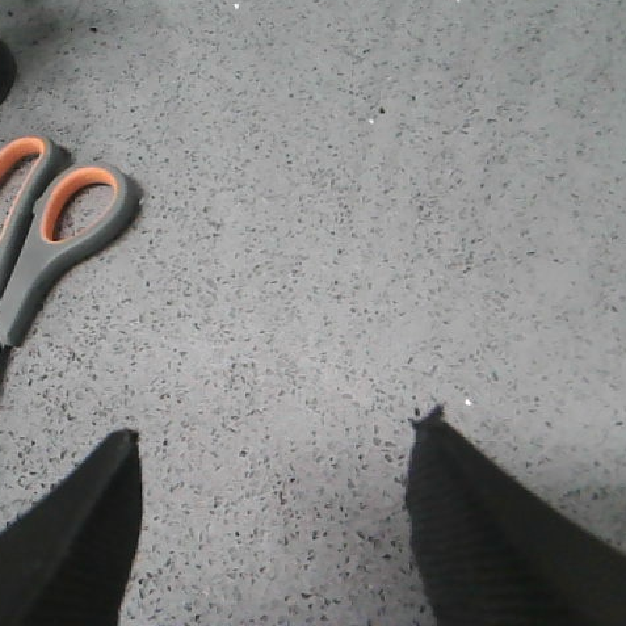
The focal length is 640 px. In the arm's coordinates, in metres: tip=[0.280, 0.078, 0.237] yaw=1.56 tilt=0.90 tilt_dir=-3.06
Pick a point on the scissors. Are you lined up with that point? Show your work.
Scissors: pixel (13, 272)
Spot straight below the gripper: (327, 568)
Gap right in the image: about -0.126 m
Gap up in the image: about 0.121 m
Image right, in the arm's axes = (cos(yaw), sin(yaw)) = (cos(1.56), sin(1.56)) = (0.011, 1.000)
Image up, in the arm's axes = (-sin(yaw), cos(yaw)) = (-1.000, 0.011)
Move = gap right * image right + gap up * image up = -0.126 * (0.011, 1.000) + 0.121 * (-1.000, 0.011) = (-0.122, -0.125) m
Goal = tip + move = (0.280, 0.078) + (-0.122, -0.125) = (0.158, -0.047) m
Length of the move = sqrt((-0.122)^2 + (-0.125)^2) = 0.175 m
Lined up (within 0.02 m)? 0.175 >= 0.02, so no
